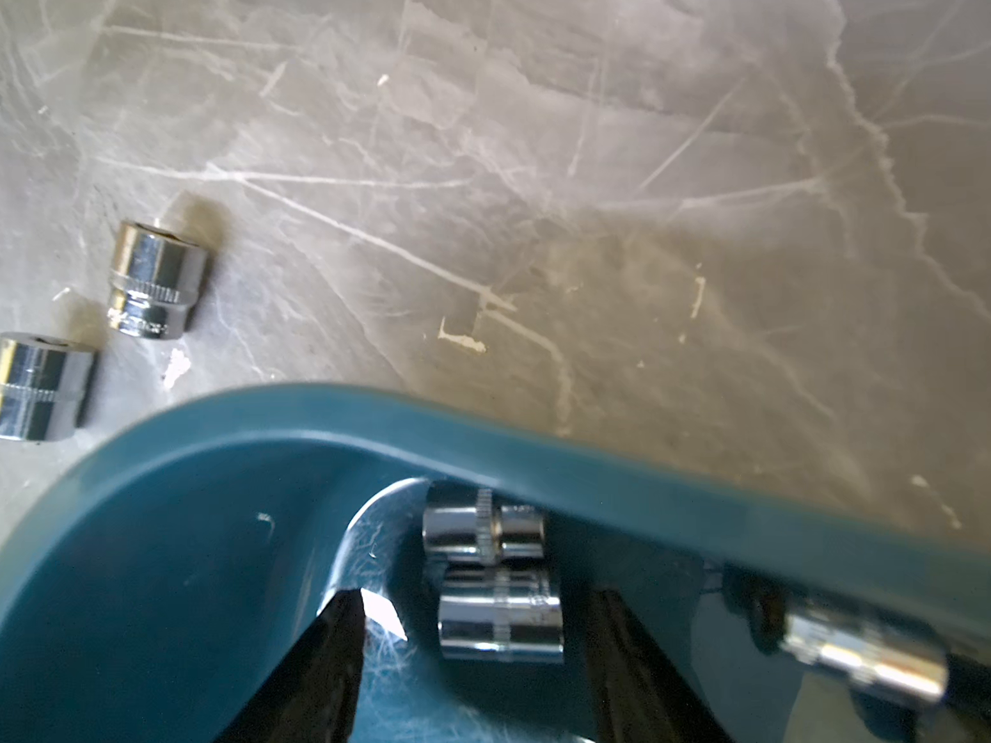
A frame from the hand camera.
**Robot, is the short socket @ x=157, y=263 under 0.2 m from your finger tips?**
yes

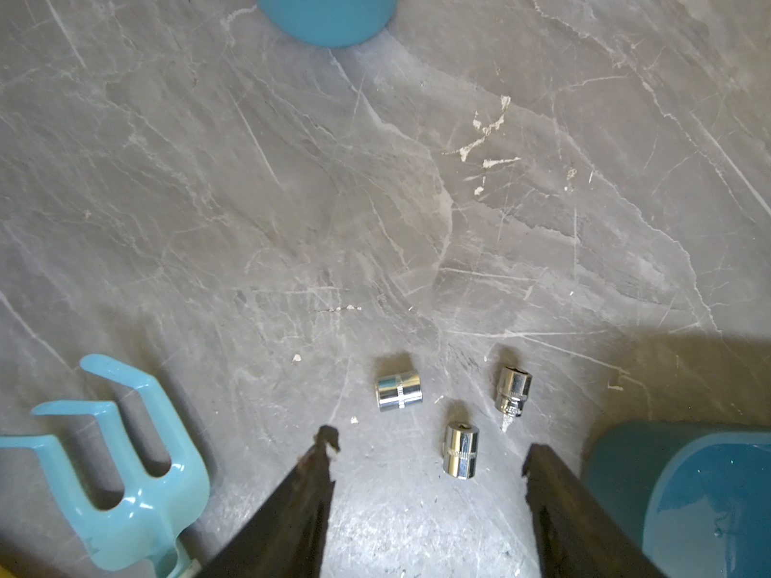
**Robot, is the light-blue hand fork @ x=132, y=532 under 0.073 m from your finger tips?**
no

